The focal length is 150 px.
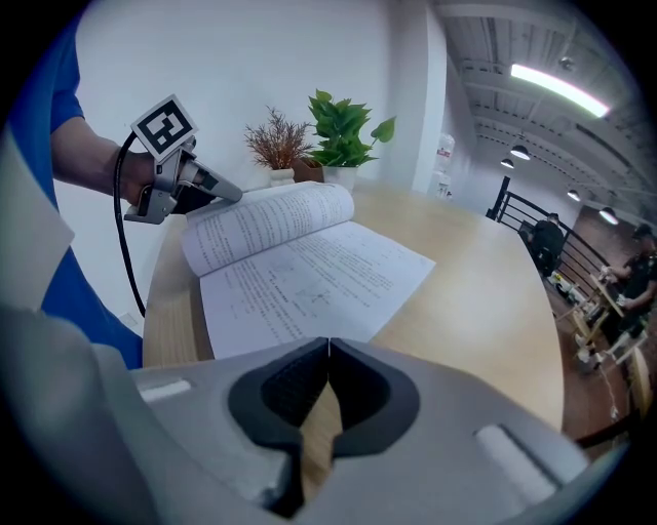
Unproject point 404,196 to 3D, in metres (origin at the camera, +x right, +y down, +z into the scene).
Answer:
(0.287, -0.260, 0.551)

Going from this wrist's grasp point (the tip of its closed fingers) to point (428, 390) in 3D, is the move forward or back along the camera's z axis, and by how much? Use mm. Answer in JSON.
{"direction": "back", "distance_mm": 65}

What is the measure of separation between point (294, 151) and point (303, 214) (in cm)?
41.1

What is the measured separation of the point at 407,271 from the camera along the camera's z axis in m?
0.182

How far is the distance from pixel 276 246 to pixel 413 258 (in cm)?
19.5

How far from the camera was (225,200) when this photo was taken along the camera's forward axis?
0.721 feet

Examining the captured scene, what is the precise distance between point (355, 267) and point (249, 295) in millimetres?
122

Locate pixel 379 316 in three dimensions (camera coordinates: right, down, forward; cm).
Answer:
(4.2, 4.9, 13.1)

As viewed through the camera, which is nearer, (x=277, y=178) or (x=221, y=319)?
(x=221, y=319)

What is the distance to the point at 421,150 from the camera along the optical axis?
0.994m

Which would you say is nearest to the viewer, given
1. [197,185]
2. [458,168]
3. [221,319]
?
[221,319]

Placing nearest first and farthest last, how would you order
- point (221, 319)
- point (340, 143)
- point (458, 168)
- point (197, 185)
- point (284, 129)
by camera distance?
point (221, 319), point (197, 185), point (340, 143), point (284, 129), point (458, 168)

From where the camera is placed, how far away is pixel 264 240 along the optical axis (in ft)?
0.649

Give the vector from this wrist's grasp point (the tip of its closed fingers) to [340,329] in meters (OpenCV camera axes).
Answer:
(0.013, 0.003, 0.013)

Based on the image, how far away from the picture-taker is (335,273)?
0.571 ft

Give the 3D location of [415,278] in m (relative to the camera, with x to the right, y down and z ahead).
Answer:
(0.100, 0.020, 0.173)

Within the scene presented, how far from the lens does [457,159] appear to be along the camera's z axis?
2743mm

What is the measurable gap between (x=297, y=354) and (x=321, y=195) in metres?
0.241

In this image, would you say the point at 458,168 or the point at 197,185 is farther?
the point at 458,168

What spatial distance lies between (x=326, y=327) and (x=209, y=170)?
25.1 centimetres

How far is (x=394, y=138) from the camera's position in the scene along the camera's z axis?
1.034 meters

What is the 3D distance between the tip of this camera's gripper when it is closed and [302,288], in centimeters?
5.8

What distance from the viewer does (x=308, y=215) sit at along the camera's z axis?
0.233 metres

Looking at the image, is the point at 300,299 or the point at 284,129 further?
the point at 284,129

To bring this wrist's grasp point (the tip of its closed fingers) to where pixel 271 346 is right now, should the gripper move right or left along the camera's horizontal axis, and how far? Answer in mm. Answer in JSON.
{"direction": "left", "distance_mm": 40}

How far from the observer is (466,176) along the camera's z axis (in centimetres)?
311.3

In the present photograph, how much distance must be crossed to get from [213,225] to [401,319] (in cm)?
24.0
